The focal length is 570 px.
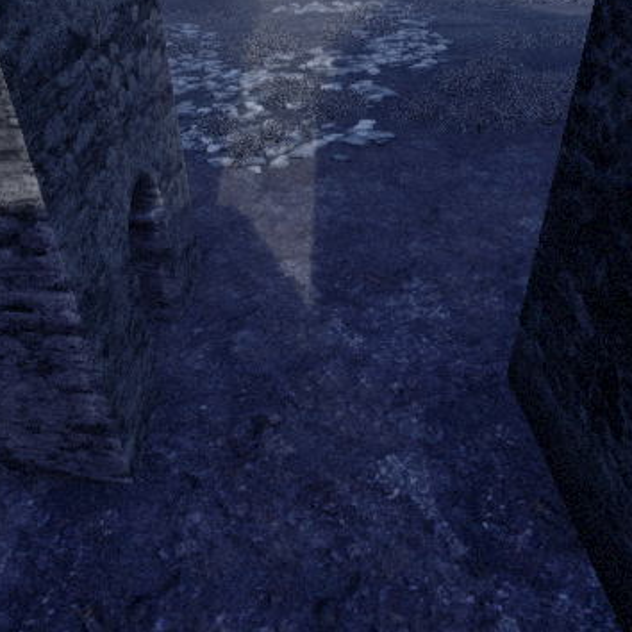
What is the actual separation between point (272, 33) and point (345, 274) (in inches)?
578

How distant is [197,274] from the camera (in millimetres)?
7133

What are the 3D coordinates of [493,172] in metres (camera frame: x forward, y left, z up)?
(9.50, -2.73, 2.29)

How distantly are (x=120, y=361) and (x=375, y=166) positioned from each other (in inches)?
265

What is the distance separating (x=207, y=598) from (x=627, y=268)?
334 centimetres

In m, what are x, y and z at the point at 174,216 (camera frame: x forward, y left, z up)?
(5.98, 1.55, 1.07)

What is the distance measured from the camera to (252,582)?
3.98 metres

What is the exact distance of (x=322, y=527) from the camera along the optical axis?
4340 millimetres

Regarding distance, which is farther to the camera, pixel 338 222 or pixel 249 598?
pixel 338 222

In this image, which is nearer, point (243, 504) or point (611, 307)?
point (611, 307)

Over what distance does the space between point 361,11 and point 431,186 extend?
14143mm

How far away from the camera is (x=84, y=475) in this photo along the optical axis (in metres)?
4.55

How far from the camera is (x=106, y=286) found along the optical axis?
4.00 m

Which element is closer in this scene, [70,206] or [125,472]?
[70,206]

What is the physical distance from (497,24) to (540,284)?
55.6 ft

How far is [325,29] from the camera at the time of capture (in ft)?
60.7

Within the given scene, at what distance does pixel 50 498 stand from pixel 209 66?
1449cm

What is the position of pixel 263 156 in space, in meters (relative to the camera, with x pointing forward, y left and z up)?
(10.47, 1.02, 2.96)

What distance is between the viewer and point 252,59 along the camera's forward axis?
613 inches

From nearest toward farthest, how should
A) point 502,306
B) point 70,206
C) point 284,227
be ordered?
point 70,206, point 502,306, point 284,227

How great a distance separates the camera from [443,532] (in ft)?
14.2

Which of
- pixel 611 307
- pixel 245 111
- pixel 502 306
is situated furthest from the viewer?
pixel 245 111

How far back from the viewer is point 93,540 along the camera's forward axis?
419 cm
